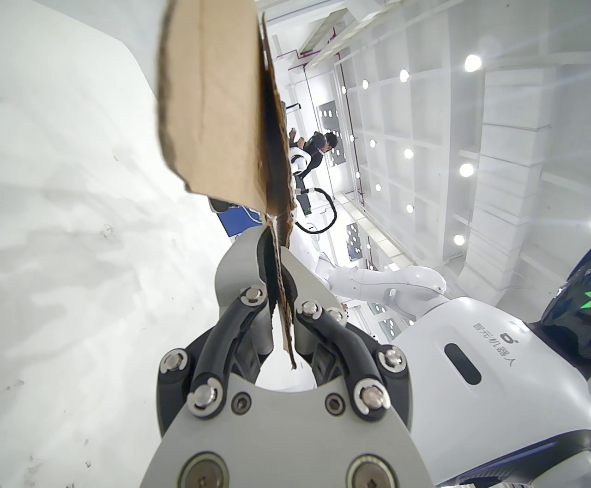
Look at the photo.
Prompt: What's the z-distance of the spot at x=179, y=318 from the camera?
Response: about 36.2 centimetres

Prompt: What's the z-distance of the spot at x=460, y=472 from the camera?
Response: about 28.3 centimetres

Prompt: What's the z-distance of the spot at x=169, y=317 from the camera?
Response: about 33.9 centimetres

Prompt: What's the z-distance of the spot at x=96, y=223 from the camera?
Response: about 26.5 centimetres

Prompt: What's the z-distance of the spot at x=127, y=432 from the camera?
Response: about 21.2 centimetres

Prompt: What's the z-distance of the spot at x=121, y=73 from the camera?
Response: about 41.1 centimetres

